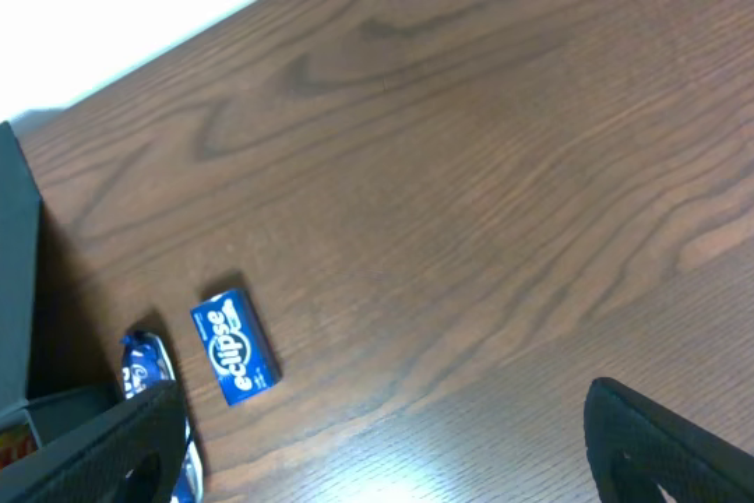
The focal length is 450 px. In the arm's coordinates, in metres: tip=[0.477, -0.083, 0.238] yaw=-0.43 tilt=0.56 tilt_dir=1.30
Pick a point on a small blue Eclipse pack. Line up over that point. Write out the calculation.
Small blue Eclipse pack: pixel (235, 343)
Going straight down, the gripper lands at: (412, 338)
Gap right in the image ≈ -0.128 m
Gap up in the image ≈ -0.004 m
Image right, in the arm's axes = (cos(yaw), sin(yaw)) = (cos(-0.43), sin(-0.43)) = (0.909, -0.417)
Image up, in the arm's axes = (-sin(yaw), cos(yaw)) = (0.417, 0.909)
Move = gap right × image right + gap up × image up = -0.128 × (0.909, -0.417) + (-0.004) × (0.417, 0.909) = (-0.118, 0.050) m
New position = tip + move = (0.477, -0.083) + (-0.118, 0.050) = (0.359, -0.033) m
Length of the move = √((-0.118)² + 0.050²) = 0.128 m
Lined up already (within 0.02 m)? 0.128 ≥ 0.02, so no
